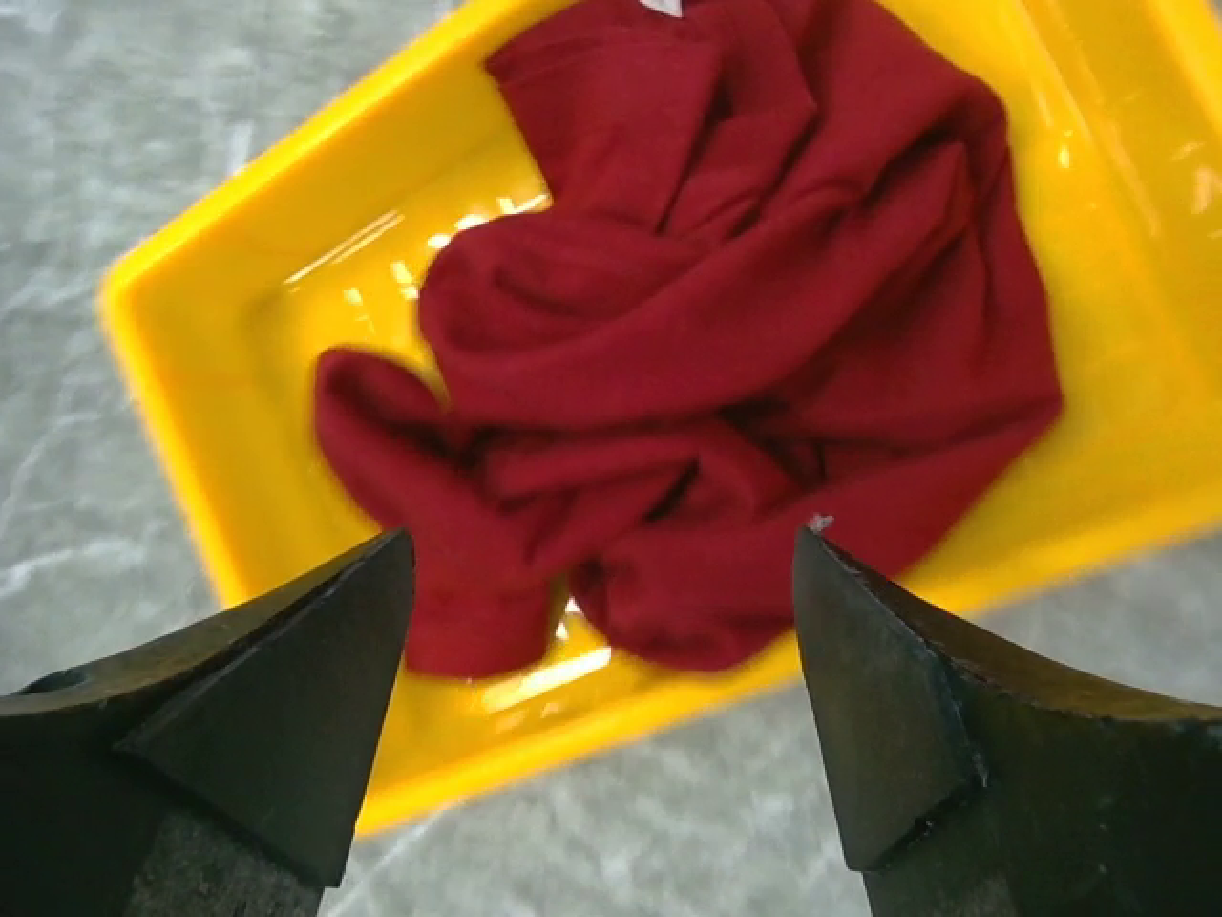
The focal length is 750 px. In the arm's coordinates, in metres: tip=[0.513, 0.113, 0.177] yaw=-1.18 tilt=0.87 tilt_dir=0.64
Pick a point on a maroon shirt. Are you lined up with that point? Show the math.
Maroon shirt: at (726, 325)
Going straight down, the gripper lands at: (691, 505)
Offset right in the picture ~ 0.013 m
Offset up in the picture ~ 0.052 m
Picture right, in the arm's axes = (cos(yaw), sin(yaw)) = (cos(-1.18), sin(-1.18)) = (0.381, -0.925)
Picture up, in the arm's axes = (-sin(yaw), cos(yaw)) = (0.925, 0.381)
Move = offset right * picture right + offset up * picture up = 0.013 * (0.381, -0.925) + 0.052 * (0.925, 0.381) = (0.053, 0.008) m
New position = tip + move = (0.513, 0.113) + (0.053, 0.008) = (0.566, 0.121) m
Length of the move = sqrt(0.053**2 + 0.008**2) = 0.054 m
Lined up (within 0.02 m)? 0.054 >= 0.02, so no
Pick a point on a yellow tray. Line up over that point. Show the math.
Yellow tray: at (193, 383)
Going straight down, the gripper lands at: (691, 505)
Offset right in the picture ~ -0.219 m
Offset up in the picture ~ 0.043 m
Picture right, in the arm's axes = (cos(yaw), sin(yaw)) = (cos(-1.18), sin(-1.18)) = (0.381, -0.925)
Picture up, in the arm's axes = (-sin(yaw), cos(yaw)) = (0.925, 0.381)
Move = offset right * picture right + offset up * picture up = -0.219 * (0.381, -0.925) + 0.043 * (0.925, 0.381) = (-0.044, 0.219) m
New position = tip + move = (0.513, 0.113) + (-0.044, 0.219) = (0.469, 0.332) m
Length of the move = sqrt((-0.044)**2 + 0.219**2) = 0.223 m
Lined up before moving (within 0.02 m)? 0.223 >= 0.02, so no
